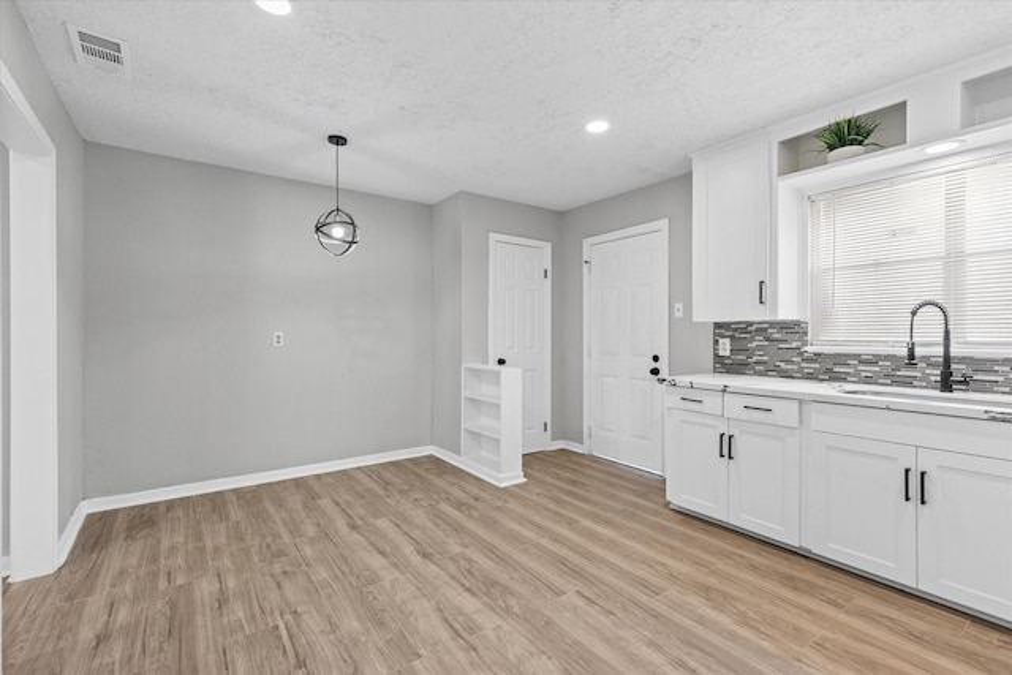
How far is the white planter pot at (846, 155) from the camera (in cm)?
281.2
